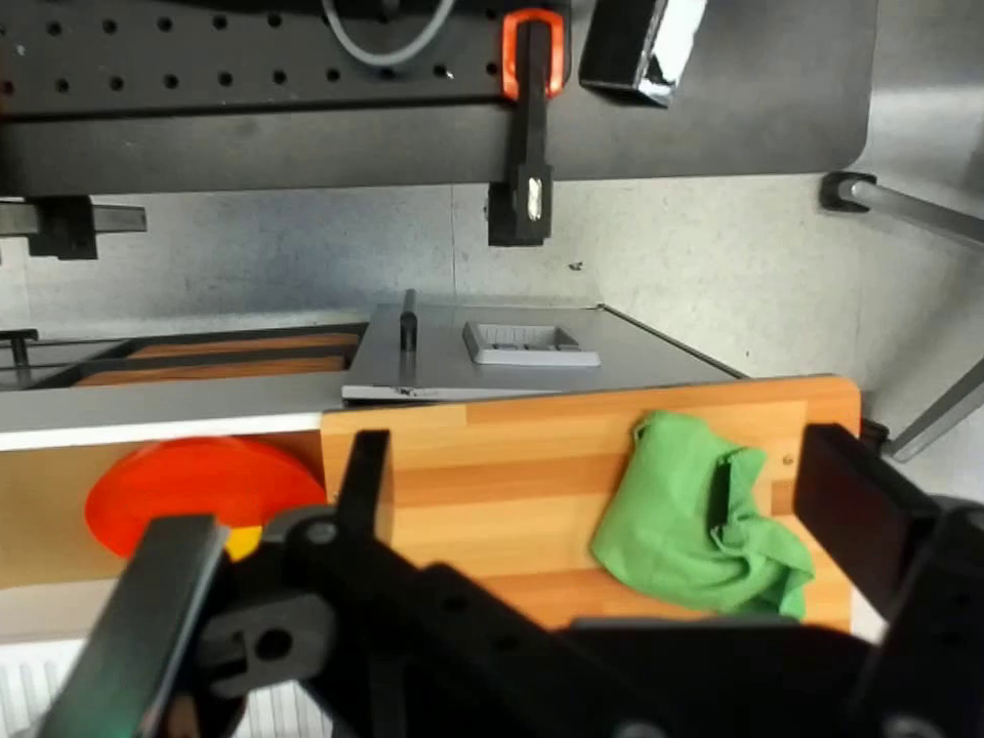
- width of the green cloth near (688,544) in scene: 14.9 centimetres
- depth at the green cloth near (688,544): 55.9 centimetres
